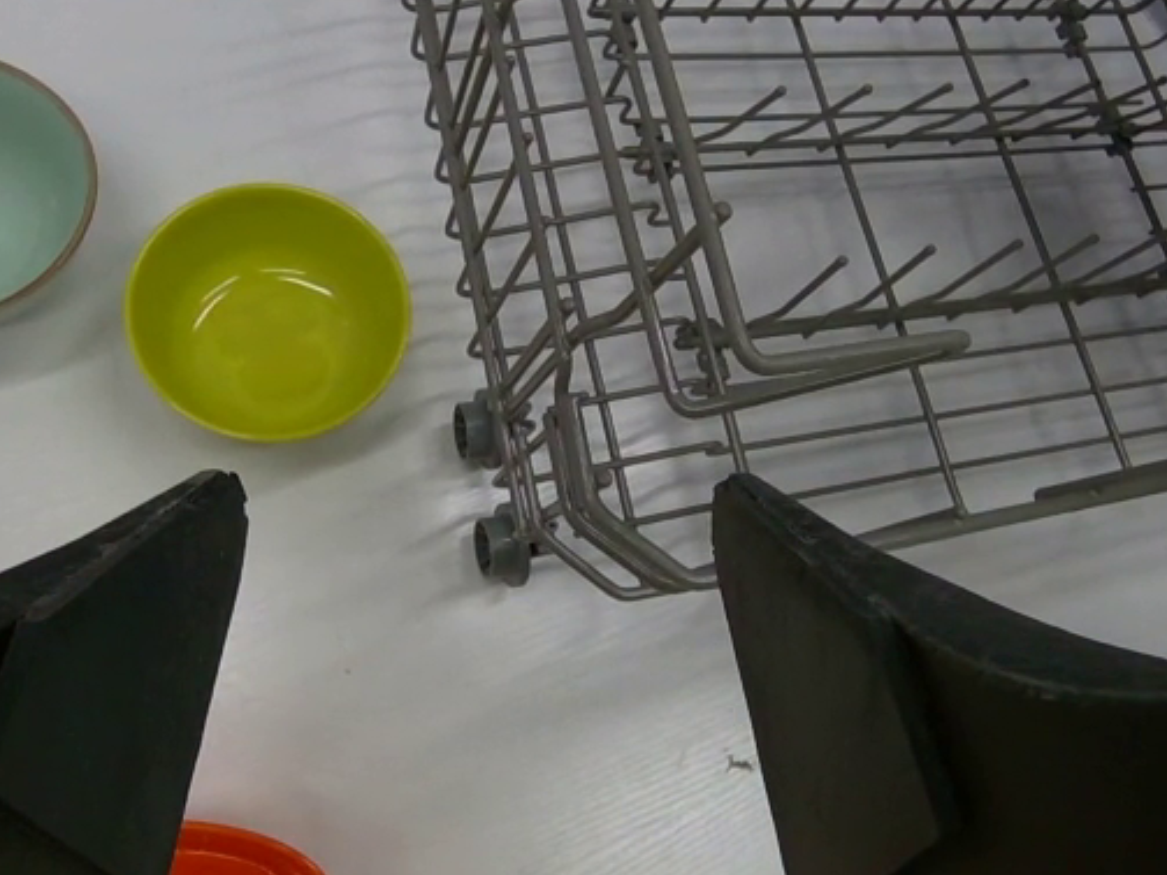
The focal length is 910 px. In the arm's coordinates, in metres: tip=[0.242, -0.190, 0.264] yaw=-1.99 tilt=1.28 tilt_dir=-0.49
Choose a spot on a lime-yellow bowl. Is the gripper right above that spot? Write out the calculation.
Lime-yellow bowl: at (265, 302)
Spot straight below the gripper: (366, 650)
Gap right in the picture ≈ -0.056 m
Gap up in the picture ≈ 0.149 m
Picture right, in the arm's axes = (cos(yaw), sin(yaw)) = (cos(-1.99), sin(-1.99)) = (-0.407, -0.913)
Picture up, in the arm's axes = (-sin(yaw), cos(yaw)) = (0.913, -0.407)
Move = gap right × picture right + gap up × picture up = -0.056 × (-0.407, -0.913) + 0.149 × (0.913, -0.407) = (0.159, -0.010) m
New position = tip + move = (0.242, -0.190) + (0.159, -0.010) = (0.401, -0.200) m
Length of the move = √(0.159² + (-0.010)²) = 0.159 m
Lined up (within 0.02 m)? 0.159 ≥ 0.02, so no
